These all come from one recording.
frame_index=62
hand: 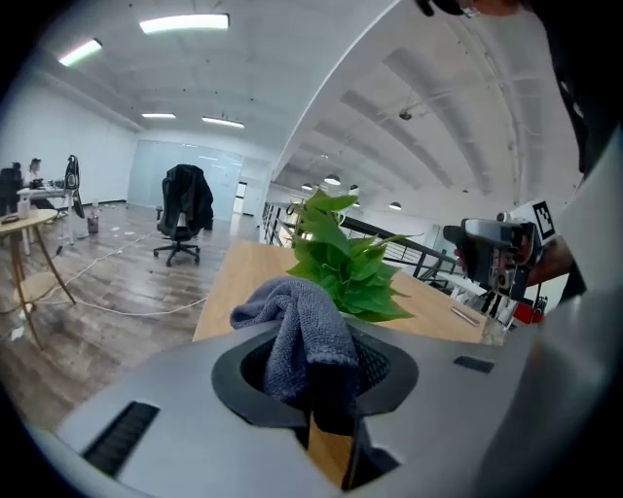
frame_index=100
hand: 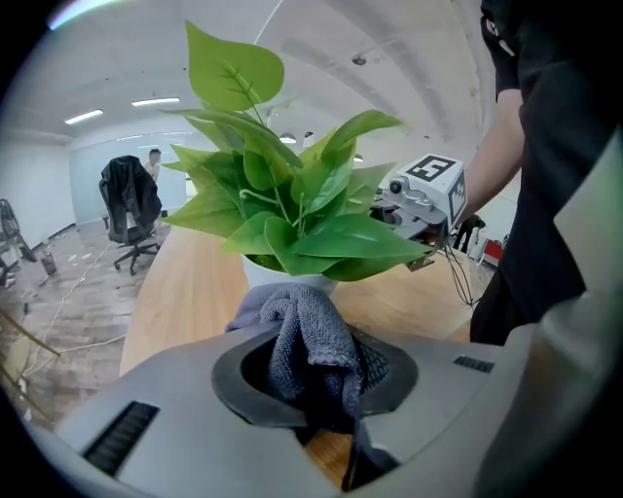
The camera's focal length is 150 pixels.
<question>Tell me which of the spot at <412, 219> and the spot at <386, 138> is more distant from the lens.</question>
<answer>the spot at <386, 138></answer>
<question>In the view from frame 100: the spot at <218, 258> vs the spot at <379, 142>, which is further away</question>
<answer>the spot at <379, 142></answer>
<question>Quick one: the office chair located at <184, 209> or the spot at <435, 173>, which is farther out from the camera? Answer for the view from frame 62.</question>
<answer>the spot at <435, 173></answer>
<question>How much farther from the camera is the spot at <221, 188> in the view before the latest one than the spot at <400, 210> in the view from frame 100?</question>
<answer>4.00 meters</answer>
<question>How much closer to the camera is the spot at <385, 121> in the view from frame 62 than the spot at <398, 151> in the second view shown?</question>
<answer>2.16 meters</answer>
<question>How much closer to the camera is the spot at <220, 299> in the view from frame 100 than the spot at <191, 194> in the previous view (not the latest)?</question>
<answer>1.01 meters</answer>
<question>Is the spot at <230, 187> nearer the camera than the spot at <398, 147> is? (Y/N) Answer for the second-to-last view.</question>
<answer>N</answer>
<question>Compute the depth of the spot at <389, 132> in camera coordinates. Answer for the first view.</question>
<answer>2.93 meters</answer>
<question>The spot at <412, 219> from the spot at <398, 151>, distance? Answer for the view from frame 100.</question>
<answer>6.99 meters</answer>
